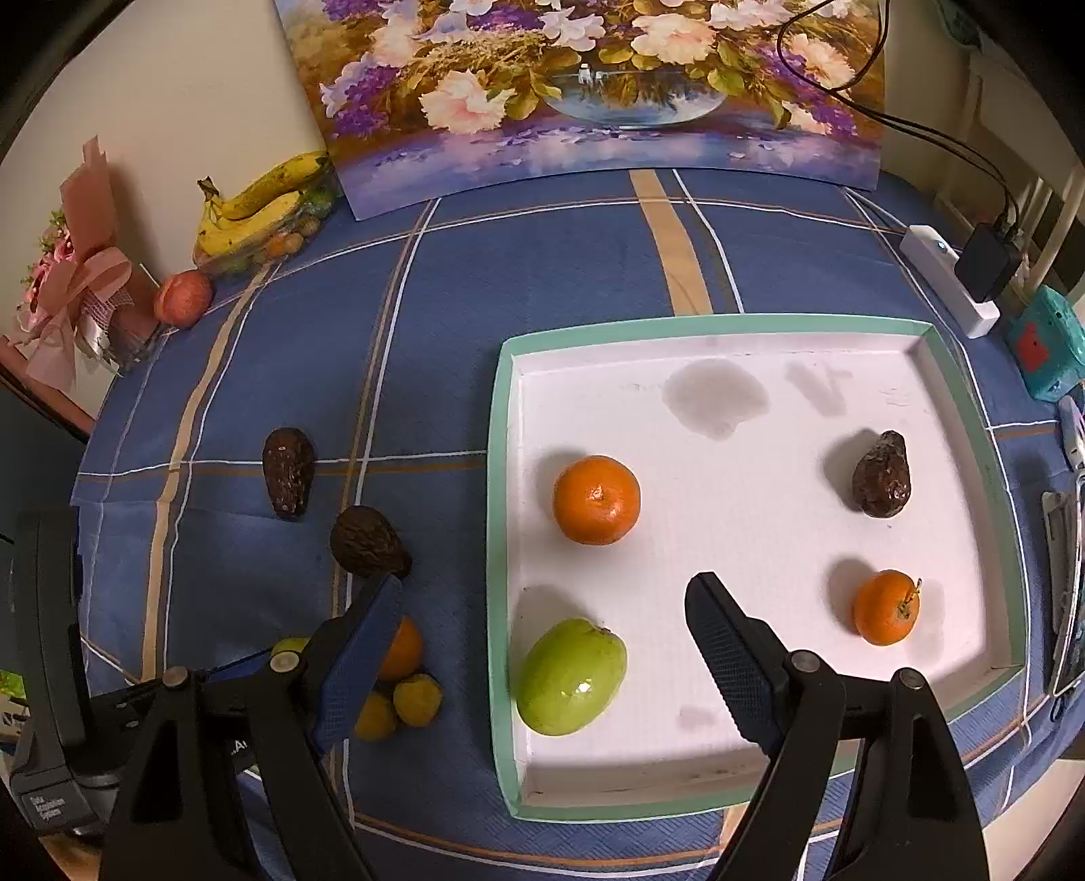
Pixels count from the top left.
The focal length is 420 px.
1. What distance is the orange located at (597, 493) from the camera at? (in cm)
about 16.9cm
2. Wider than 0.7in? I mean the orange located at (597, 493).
yes
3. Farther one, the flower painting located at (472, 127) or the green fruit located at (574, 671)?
the flower painting
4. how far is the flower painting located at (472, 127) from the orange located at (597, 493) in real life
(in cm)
about 36.1cm
